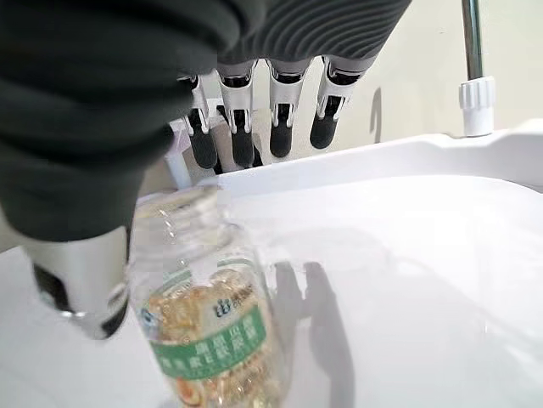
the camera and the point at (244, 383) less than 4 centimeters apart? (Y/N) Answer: N
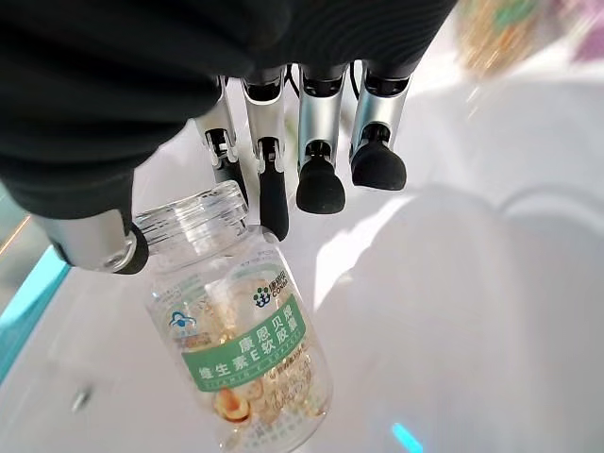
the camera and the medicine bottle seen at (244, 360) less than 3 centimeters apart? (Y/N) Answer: N
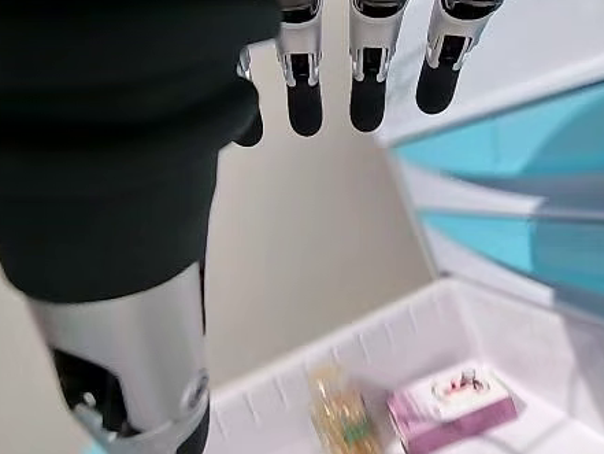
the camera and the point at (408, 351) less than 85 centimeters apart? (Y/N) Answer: Y
